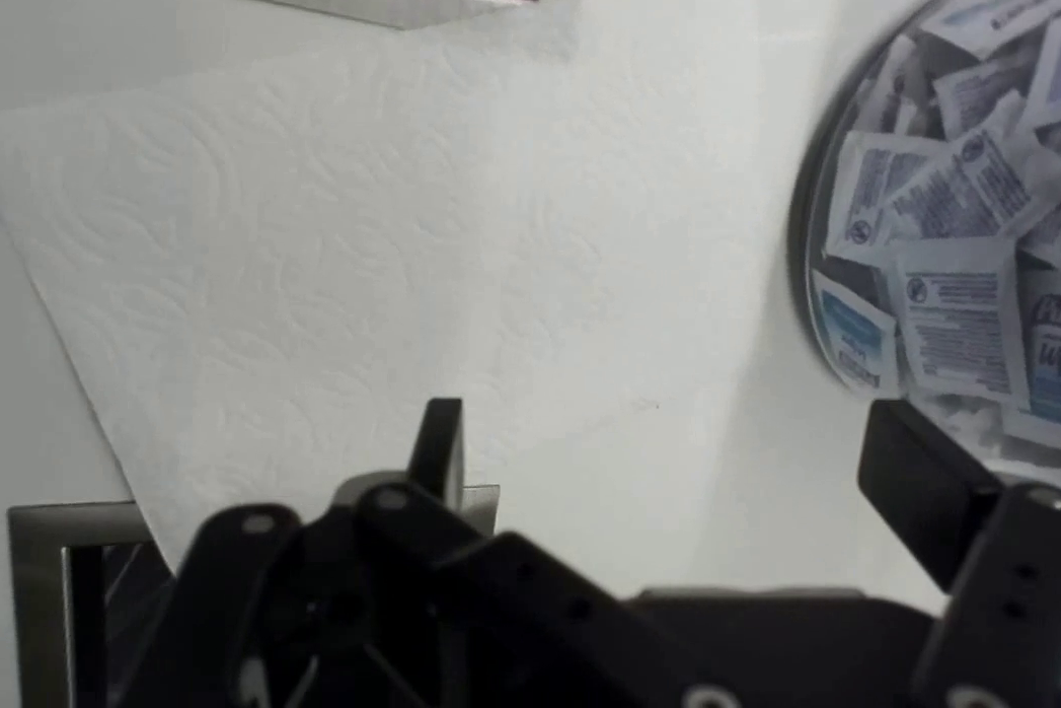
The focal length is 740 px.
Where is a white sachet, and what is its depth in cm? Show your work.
Position in the image: (956, 273)
Endpoints: (950, 239), (966, 394)
Span in the image = sqrt((966 - 950)^2 + (394 - 239)^2) = 156 px
Real span: about 5.9 cm
Depth = focal length * real span / span in the image = 740 * 5.9 / 156 = 28.0 cm
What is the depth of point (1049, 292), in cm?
24.3
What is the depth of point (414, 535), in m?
0.106
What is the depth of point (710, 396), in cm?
36.8
